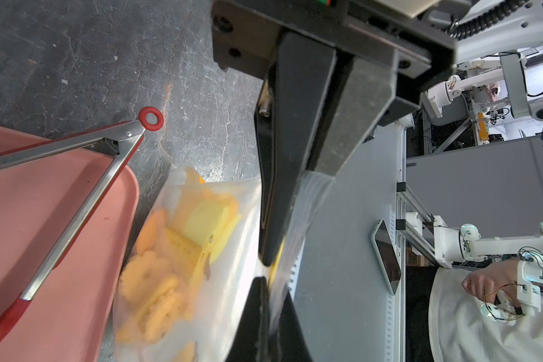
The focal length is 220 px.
(1) Is the pink tray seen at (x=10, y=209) leftward or rightward of the gripper?
Solution: The lateral correction needed for the pink tray is to the left.
(2) How far in the gripper's pointing direction does the pink tray lie beyond the fingertips?
Solution: Along the tool axis, the pink tray sits beyond the tool tip by 74 millimetres.
